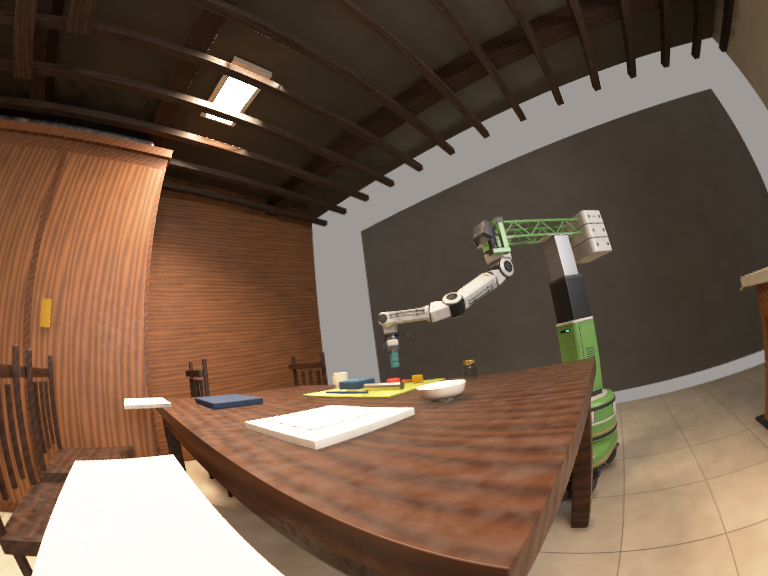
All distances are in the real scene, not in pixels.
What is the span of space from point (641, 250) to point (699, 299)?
938 mm

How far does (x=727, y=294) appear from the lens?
1.787 m

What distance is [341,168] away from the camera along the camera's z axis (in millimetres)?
3496

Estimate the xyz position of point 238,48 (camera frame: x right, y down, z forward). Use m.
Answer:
(-1.097, -1.806, 1.602)

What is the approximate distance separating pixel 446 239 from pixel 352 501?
170.27 inches

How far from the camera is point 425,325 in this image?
452.7cm

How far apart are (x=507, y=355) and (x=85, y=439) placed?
14.097ft

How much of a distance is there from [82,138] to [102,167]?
13.47 inches

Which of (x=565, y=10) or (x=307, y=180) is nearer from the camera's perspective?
(x=565, y=10)

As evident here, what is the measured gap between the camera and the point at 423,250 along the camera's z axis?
183.32 inches

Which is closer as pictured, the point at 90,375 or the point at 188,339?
the point at 90,375

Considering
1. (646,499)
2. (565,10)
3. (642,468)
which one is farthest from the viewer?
(565,10)

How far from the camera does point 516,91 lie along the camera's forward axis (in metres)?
2.395

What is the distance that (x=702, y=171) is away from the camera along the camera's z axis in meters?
1.960

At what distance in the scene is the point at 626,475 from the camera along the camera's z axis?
1.055 metres

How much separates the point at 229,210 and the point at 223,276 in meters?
0.878

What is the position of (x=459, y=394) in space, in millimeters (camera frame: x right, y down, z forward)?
(229, 324, 866)

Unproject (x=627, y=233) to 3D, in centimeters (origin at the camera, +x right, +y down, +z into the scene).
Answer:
(283.3, -63.4, 270.4)

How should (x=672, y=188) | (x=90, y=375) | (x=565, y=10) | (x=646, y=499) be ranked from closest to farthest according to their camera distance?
(x=646, y=499) < (x=90, y=375) < (x=565, y=10) < (x=672, y=188)

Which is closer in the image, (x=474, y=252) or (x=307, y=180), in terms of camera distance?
(x=307, y=180)

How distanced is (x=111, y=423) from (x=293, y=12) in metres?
2.964

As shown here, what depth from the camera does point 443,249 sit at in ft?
14.495

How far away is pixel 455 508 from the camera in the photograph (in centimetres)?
24.3
